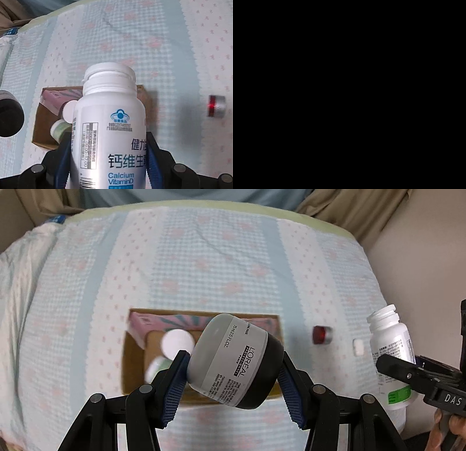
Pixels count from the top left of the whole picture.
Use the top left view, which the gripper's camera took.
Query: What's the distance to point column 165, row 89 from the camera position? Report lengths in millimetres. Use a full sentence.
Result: In this image, the depth of point column 165, row 89 is roughly 419 mm.
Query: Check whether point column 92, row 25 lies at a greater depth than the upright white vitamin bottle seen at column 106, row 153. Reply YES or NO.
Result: YES
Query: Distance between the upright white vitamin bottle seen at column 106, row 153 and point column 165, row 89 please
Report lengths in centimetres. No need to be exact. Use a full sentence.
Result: Taking depth into account, the upright white vitamin bottle seen at column 106, row 153 and point column 165, row 89 are 37 cm apart.
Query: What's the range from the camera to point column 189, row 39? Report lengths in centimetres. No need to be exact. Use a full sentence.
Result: From the lens, point column 189, row 39 is about 43 cm away.
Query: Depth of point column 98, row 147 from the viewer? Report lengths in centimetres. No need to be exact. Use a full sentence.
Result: Looking through the camera, point column 98, row 147 is about 8 cm away.
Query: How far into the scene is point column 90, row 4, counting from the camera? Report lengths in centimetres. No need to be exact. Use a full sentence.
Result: The distance from the camera to point column 90, row 4 is 67 cm.
